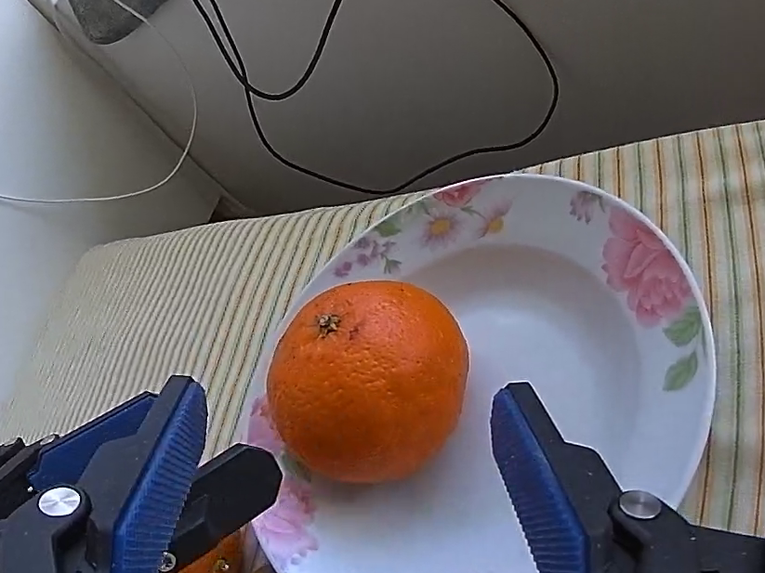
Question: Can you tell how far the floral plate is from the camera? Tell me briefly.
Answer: The camera depth at the floral plate is 200 mm.

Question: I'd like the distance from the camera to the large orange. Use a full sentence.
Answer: From the lens, the large orange is about 174 mm away.

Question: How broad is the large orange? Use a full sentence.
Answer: The span of the large orange from edge to edge is 68 mm.

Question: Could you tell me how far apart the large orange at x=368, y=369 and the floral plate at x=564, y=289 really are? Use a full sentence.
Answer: The large orange at x=368, y=369 and the floral plate at x=564, y=289 sit about 81 mm from each other.

